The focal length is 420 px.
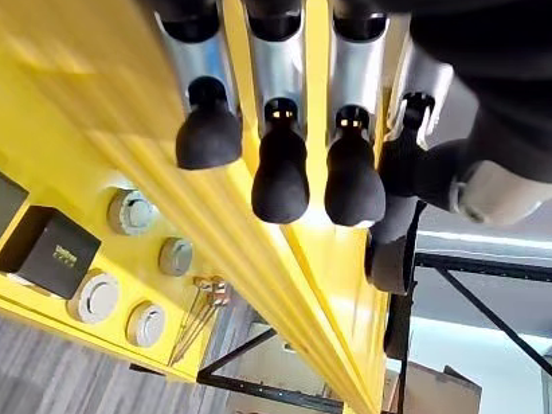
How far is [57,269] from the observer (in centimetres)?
57.9

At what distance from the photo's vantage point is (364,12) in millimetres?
104

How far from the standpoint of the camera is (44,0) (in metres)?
0.193

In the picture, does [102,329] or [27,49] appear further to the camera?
[102,329]

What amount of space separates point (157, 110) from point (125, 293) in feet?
2.085

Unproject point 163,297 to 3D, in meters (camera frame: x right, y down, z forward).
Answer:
(-0.235, 0.189, 0.890)

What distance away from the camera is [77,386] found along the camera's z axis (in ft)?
3.132

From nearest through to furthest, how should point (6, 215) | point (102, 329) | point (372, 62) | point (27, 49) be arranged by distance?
point (372, 62) < point (27, 49) < point (6, 215) < point (102, 329)

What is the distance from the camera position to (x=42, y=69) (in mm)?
238

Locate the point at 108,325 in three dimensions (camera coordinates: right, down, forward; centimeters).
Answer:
(-28.8, 20.5, 74.2)

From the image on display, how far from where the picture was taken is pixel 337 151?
0.440ft

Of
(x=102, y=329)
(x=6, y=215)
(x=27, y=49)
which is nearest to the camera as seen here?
(x=27, y=49)

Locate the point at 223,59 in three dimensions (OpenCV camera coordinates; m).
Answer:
(-0.015, -0.042, 0.120)

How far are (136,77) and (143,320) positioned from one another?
0.688m

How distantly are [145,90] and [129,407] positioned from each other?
114.1cm

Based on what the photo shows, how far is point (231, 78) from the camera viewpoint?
12.6 centimetres

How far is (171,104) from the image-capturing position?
0.663ft

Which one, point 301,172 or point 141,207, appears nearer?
point 301,172

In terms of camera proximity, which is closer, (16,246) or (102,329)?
(16,246)

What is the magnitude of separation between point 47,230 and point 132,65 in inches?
17.35

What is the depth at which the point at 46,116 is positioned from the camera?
1.946 feet

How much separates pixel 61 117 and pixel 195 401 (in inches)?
45.99

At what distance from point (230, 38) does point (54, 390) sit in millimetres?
952
